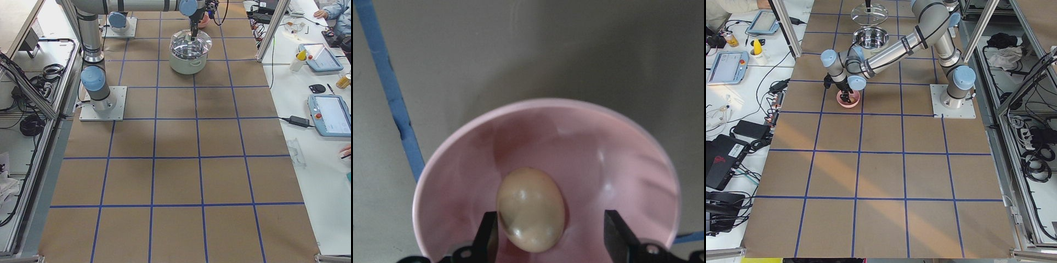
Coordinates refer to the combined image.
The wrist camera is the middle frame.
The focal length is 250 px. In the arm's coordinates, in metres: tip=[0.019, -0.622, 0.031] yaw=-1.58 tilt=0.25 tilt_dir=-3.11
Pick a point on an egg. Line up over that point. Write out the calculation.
Egg: at (530, 209)
Where the gripper would land: (549, 223)
Error right in the image ≈ -0.011 m
Error up in the image ≈ 0.017 m
Image right, in the arm's axes = (cos(yaw), sin(yaw)) = (cos(-1.58), sin(-1.58)) = (-0.009, -1.000)
Image up, in the arm's axes = (-sin(yaw), cos(yaw)) = (1.000, -0.009)
Move = error right × image right + error up × image up = -0.011 × (-0.009, -1.000) + 0.017 × (1.000, -0.009) = (0.017, 0.011) m
Target = tip + move = (0.019, -0.622) + (0.017, 0.011) = (0.036, -0.611) m
Distance to move = √(0.017² + 0.011²) = 0.02025 m
Lined up already (within 0.02 m)? 0.02025 ≥ 0.02, so no
